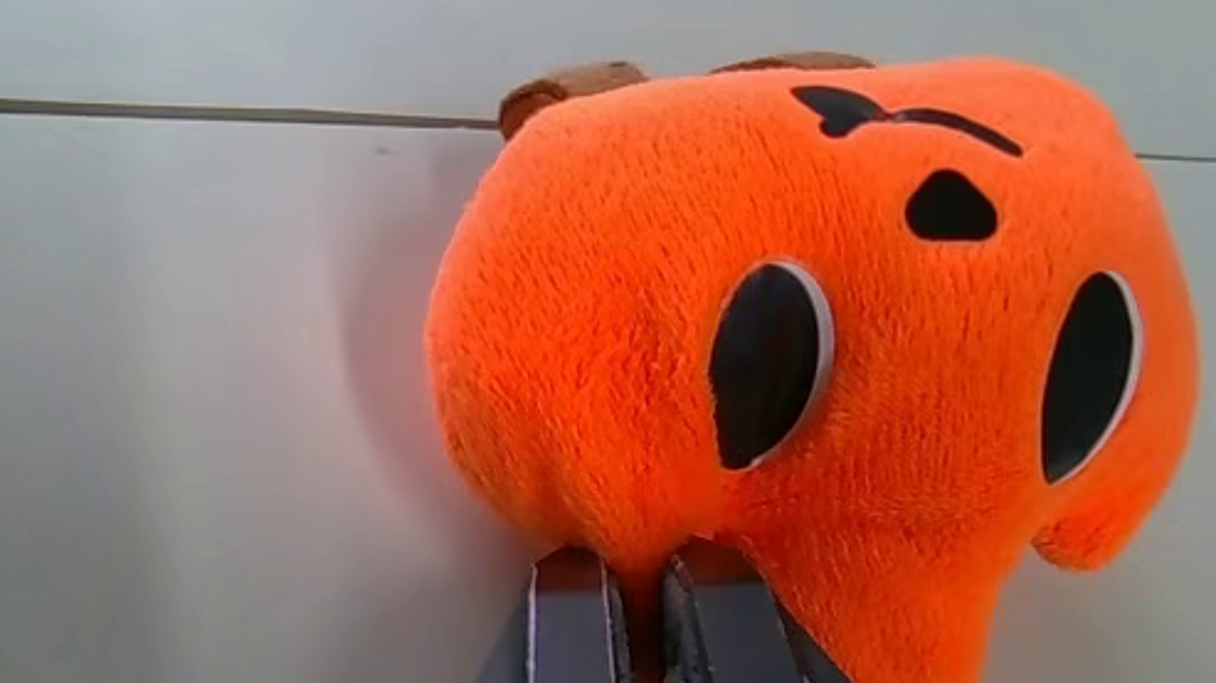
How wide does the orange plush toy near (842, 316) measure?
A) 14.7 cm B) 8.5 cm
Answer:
B)
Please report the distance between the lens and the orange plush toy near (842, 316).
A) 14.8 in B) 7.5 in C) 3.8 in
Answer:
C)
